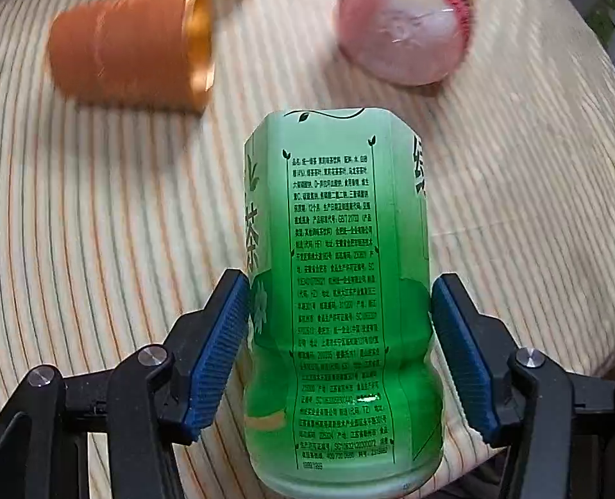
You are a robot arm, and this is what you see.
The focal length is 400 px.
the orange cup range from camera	15.3cm.
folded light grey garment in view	No.
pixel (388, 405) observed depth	10.4cm.
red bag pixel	No red bag in view.
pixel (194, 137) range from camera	20.7cm.
